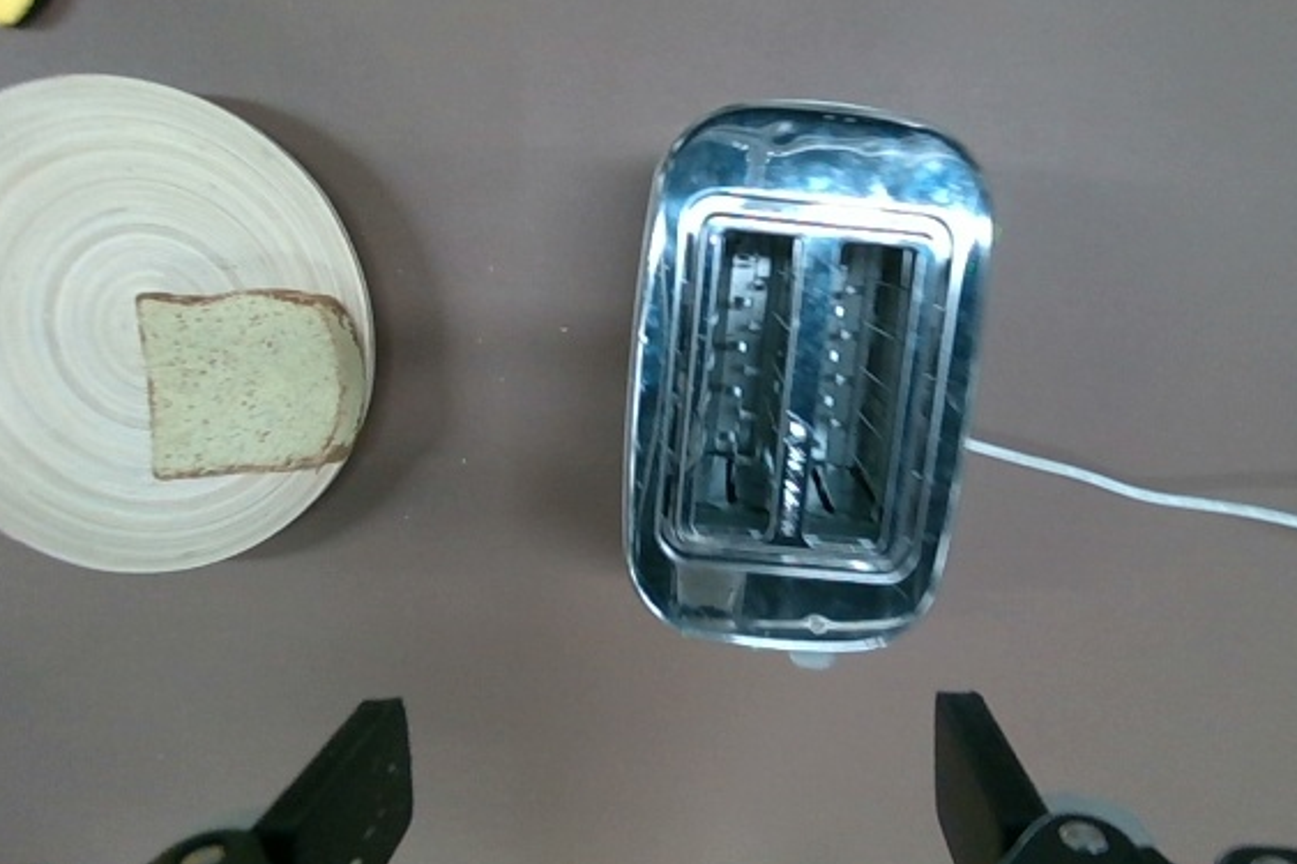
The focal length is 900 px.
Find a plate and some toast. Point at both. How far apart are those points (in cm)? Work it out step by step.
Plate: pixel (102, 196), depth ≈ 54.3 cm
Toast: pixel (249, 383), depth ≈ 54.0 cm
Difference in the image plane ≈ 14.8 cm
Depth difference = 54.3 − 54.0 = 0.3 cm
Straight-line distance = √(difference in the image plane² + depth difference²) = √(14.8² + 0.3²) = 14.8 cm
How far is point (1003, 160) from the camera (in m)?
0.557
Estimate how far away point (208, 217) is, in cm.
54.5
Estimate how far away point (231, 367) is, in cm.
54.4
